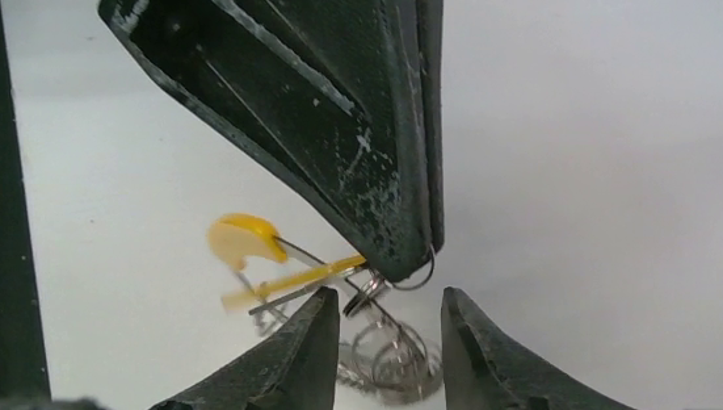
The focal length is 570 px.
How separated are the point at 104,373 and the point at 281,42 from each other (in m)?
0.235

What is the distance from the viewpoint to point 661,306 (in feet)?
1.236

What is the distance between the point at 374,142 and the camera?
11.9 centimetres

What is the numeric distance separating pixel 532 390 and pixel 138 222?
298 mm

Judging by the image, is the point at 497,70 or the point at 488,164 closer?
the point at 488,164

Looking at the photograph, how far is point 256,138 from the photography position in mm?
130

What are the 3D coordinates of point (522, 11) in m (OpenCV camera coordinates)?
(0.150, -0.179, 0.524)

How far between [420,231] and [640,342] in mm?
304

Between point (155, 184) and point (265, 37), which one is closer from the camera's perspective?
point (265, 37)

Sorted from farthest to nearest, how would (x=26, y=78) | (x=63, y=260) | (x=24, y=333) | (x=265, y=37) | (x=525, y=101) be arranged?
(x=525, y=101) > (x=26, y=78) > (x=63, y=260) > (x=24, y=333) > (x=265, y=37)

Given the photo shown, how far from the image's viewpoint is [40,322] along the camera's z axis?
0.299m

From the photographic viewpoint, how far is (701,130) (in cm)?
48.7

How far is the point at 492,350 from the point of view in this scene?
100 mm

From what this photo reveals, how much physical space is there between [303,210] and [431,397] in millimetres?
138

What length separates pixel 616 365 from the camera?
0.345m

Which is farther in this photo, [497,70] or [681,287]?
[497,70]

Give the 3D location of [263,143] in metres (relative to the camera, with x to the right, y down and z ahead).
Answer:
(-0.022, -0.014, 0.130)

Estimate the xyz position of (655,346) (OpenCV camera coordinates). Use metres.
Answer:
(0.196, 0.094, 0.358)

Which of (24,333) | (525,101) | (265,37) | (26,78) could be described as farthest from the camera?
(525,101)

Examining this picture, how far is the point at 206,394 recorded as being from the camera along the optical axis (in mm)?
79

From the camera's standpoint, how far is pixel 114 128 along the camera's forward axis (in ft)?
1.202

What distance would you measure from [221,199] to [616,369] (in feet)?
0.888

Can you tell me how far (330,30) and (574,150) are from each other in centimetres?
36.9
